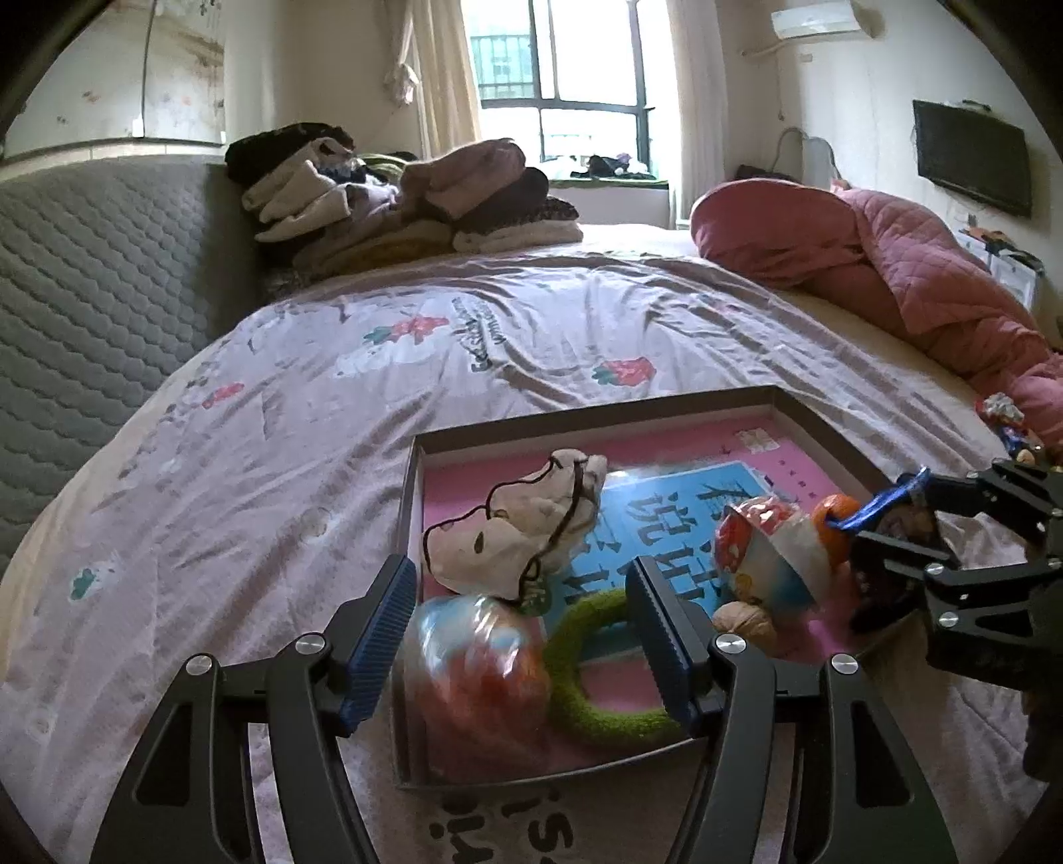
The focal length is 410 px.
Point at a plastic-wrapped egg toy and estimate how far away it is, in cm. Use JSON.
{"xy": [476, 672], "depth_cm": 11.9}
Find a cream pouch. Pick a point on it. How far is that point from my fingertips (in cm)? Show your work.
Where the fingertips would meet: at (524, 563), depth ≈ 13.1 cm
Cream pouch: at (525, 532), depth ≈ 16.0 cm
Ahead = object depth - fingertip depth = 16.0 - 13.1 = 2.9 cm
Right of the fingertips ≈ 0.0 cm
Down from the fingertips ≈ -0.5 cm
Straight-line distance = √(ahead² + right² + down²) = √(2.9² + 0.0² + (-0.5)²) = 2.9 cm
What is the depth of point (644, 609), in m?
0.094
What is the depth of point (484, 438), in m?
0.288
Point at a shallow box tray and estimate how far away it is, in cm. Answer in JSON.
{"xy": [585, 416], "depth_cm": 29.4}
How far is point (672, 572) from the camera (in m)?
0.200
